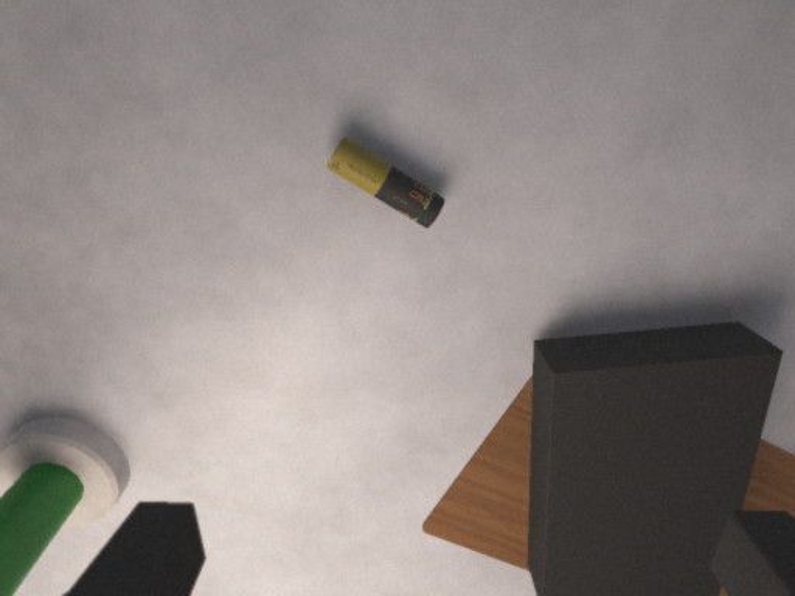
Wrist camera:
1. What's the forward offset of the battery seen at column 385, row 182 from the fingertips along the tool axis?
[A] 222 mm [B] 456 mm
A
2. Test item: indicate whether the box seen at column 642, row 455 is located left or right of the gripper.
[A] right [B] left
A
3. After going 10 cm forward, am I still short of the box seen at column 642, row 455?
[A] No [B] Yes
B
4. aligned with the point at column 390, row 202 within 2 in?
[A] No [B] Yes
B
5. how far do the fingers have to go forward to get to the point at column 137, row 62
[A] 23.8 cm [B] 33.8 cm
A
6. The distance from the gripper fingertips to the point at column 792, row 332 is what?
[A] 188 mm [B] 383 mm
B
